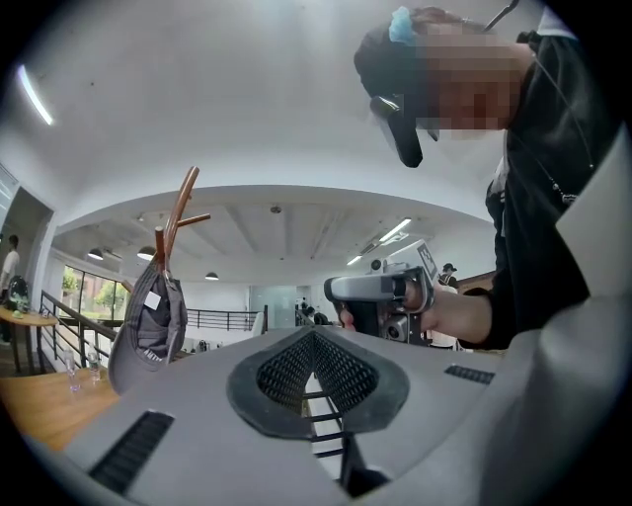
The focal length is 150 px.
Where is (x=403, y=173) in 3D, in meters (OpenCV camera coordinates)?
(0.991, -0.869, 1.391)

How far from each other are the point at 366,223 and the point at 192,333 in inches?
324.21

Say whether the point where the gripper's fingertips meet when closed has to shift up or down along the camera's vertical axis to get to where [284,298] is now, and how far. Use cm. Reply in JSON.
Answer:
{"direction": "down", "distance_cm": 224.4}

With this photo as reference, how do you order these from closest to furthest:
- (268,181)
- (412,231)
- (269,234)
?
(268,181) < (412,231) < (269,234)

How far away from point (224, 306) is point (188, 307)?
1.77 meters

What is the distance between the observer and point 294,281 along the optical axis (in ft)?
21.57

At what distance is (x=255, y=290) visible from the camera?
22.163 feet

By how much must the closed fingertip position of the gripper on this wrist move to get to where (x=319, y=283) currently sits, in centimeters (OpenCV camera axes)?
(25.9, 138.0, 664.4)

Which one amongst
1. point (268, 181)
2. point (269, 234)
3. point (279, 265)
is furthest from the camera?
point (279, 265)

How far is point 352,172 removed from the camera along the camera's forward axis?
1247 mm

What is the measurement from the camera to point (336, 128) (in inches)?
54.88

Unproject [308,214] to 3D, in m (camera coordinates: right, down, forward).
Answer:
(-0.130, -0.958, 3.775)

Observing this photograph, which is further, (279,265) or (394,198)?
(279,265)

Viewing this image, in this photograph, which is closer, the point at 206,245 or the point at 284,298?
the point at 206,245

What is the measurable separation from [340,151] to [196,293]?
7.44 m

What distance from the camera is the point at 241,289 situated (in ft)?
19.84

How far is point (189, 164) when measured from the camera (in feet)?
3.42

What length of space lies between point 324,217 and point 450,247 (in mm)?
3392

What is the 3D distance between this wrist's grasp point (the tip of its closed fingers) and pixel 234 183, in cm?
125.3

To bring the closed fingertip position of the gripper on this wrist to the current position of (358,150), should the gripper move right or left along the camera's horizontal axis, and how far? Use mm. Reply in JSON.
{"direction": "right", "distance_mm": 469}

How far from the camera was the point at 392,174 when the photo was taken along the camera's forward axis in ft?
4.42

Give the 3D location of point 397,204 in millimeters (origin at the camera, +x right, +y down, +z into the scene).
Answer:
(858, -492, 1373)

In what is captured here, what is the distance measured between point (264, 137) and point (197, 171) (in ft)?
4.07

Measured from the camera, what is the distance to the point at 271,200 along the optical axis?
1.26 meters

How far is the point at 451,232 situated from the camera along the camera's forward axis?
9.724ft

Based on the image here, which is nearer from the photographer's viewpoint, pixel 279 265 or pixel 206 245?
pixel 206 245

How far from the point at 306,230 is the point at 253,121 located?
3.46 m
